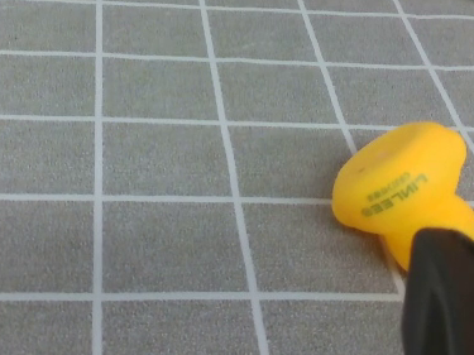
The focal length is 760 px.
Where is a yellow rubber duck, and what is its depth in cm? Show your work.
Position in the image: (403, 187)
Opposite edges: (343, 224), (460, 173)
Size in the image = sqrt((460 - 343)^2 + (224 - 173)^2) = 128 px
True size: about 4.0 cm
Depth = focal length * true size / size in the image = 760 * 4.0 / 128 = 23.8 cm
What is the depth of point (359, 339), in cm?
23.1
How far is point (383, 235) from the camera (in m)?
0.260
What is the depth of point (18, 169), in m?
0.269
